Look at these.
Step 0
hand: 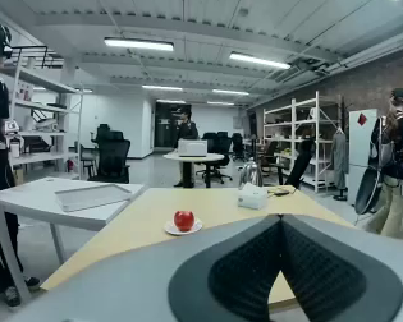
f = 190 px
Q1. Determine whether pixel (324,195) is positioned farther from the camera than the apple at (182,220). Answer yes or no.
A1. yes

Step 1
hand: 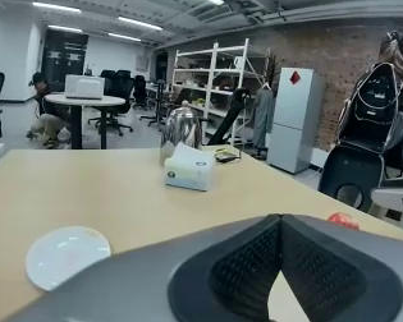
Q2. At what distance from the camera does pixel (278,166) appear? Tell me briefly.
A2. Close to 2.72 meters.

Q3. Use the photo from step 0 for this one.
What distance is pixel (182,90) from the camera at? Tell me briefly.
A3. Roughly 5.63 meters.

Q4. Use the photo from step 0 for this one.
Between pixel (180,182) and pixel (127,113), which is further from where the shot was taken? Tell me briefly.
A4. Pixel (127,113).

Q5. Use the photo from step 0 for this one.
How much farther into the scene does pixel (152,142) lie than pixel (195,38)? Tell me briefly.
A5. Roughly 3.37 meters farther from the camera.

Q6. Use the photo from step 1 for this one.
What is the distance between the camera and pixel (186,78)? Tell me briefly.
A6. It's about 4.91 meters away.

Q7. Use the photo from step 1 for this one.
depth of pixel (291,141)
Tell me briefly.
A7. About 2.45 meters.

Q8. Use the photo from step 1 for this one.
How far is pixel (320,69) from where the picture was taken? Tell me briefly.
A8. Roughly 2.36 meters.

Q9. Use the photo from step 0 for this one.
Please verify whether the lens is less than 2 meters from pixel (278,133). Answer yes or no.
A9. no

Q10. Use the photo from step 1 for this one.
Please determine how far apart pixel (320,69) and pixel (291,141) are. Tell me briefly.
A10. roughly 1.30 meters

